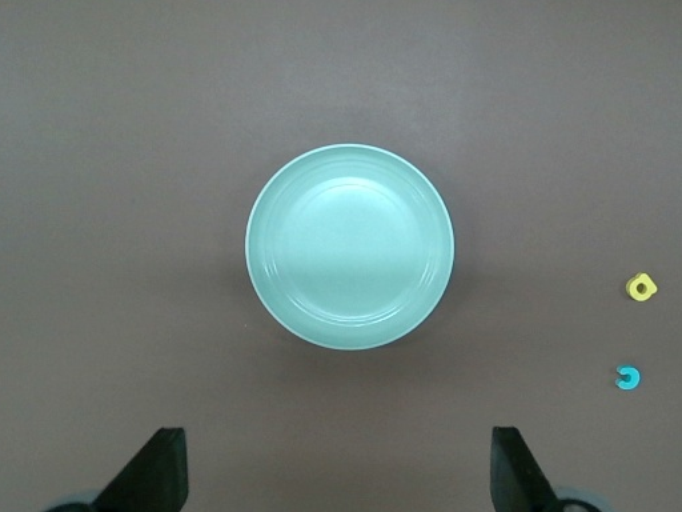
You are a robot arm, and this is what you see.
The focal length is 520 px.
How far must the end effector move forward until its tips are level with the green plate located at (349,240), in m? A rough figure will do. 0.35 m
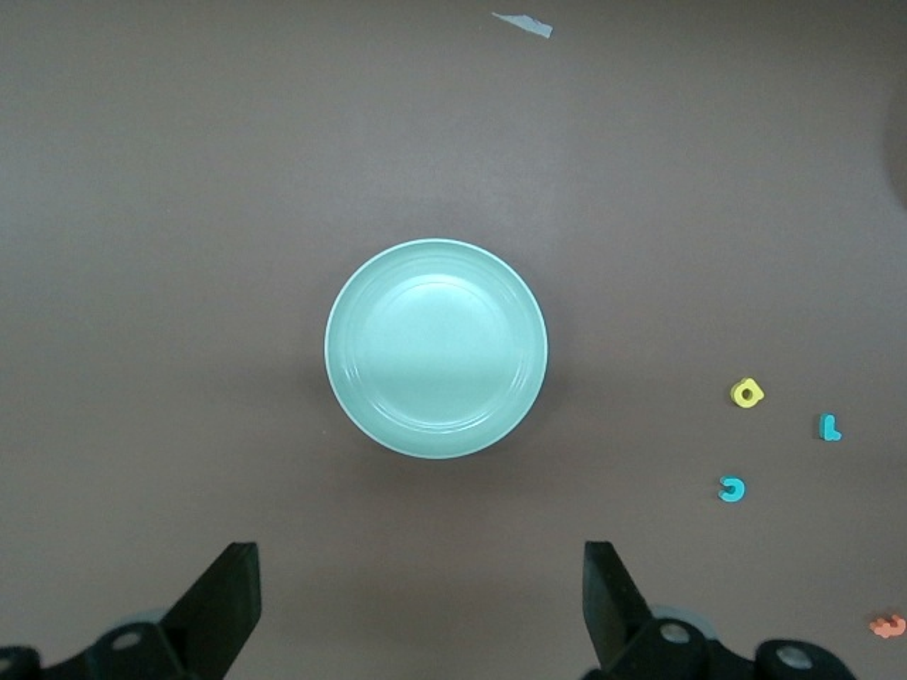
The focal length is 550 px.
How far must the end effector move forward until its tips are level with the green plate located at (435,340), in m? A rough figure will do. 0.35 m
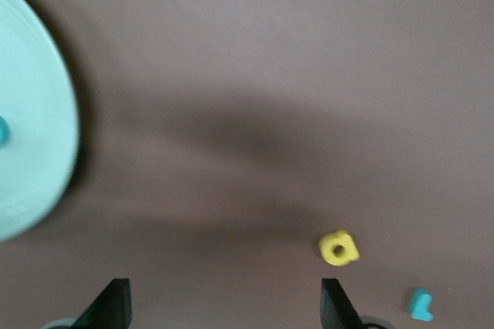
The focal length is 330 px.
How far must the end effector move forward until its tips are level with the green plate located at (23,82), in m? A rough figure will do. 0.06 m
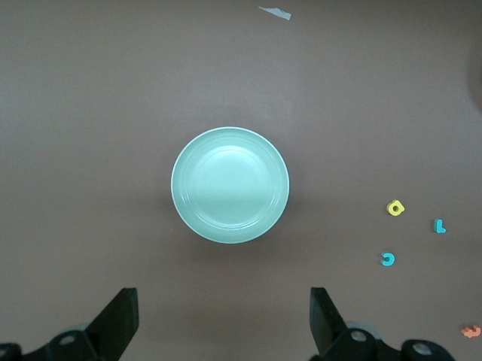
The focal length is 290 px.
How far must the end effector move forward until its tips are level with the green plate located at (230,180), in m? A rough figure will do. 0.35 m
